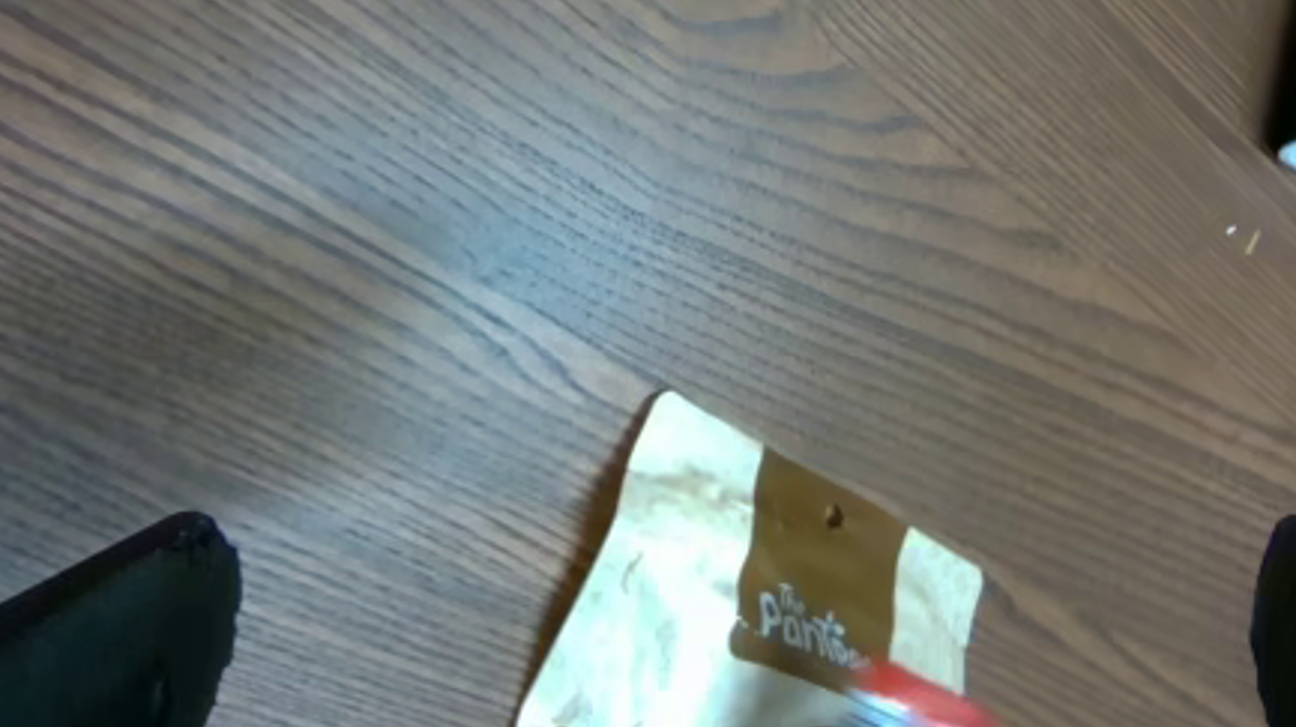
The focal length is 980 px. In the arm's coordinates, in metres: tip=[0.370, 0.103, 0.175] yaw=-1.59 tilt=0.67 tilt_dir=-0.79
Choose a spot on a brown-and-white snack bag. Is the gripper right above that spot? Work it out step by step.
Brown-and-white snack bag: at (767, 584)
Where the gripper would land: (394, 351)
Offset right in the picture ≈ 0.109 m
Offset up in the picture ≈ -0.076 m
Picture right, in the arm's axes = (cos(yaw), sin(yaw)) = (cos(-1.59), sin(-1.59)) = (-0.019, -1.000)
Picture up, in the arm's axes = (-sin(yaw), cos(yaw)) = (1.000, -0.019)
Move = offset right × picture right + offset up × picture up = 0.109 × (-0.019, -1.000) + (-0.076) × (1.000, -0.019) = (-0.078, -0.108) m
Target = tip + move = (0.370, 0.103) + (-0.078, -0.108) = (0.292, -0.005) m
Length of the move = √((-0.078)² + (-0.108)²) = 0.133 m
Lined up (within 0.02 m)? 0.133 ≥ 0.02, so no
